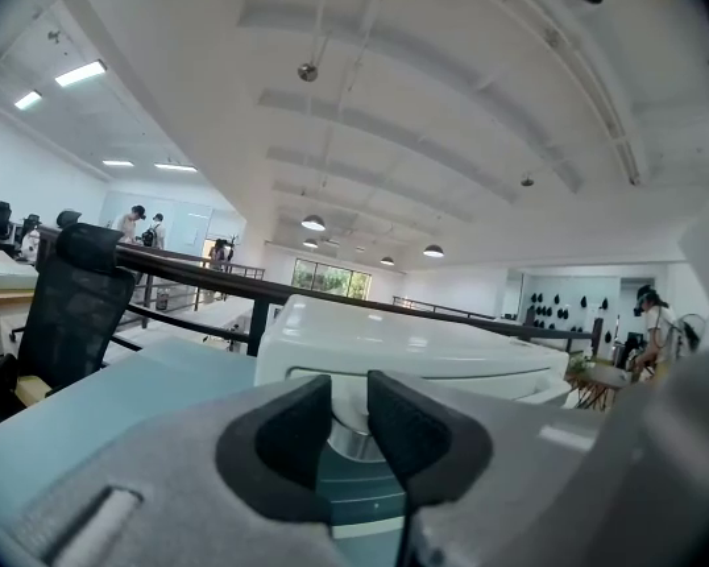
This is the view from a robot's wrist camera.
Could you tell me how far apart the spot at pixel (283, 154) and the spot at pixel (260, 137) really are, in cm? 59.1 cm
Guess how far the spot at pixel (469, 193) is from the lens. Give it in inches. 143.2 in
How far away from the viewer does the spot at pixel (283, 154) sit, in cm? 335.0 cm
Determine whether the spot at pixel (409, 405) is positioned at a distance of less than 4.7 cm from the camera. No
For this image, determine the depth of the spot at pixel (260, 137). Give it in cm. 285.1 cm
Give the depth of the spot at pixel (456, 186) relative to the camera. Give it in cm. 355.5 cm
